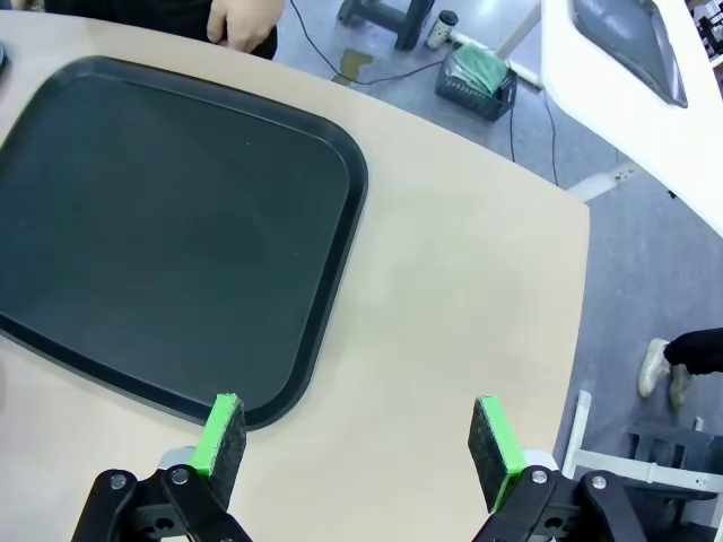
(1) What's the spatial distance between the surface at [228, 321] and the surface at [647, 140]? Use m.
Solution: roughly 0.618m
(2) How far would I have to move to get from the surface at [104, 195] to the surface at [168, 504] in a straight line? Use m.
Solution: roughly 0.295m
(3) Please report the distance between the lens and the surface at [581, 329]. Use m.
Solution: roughly 1.401m
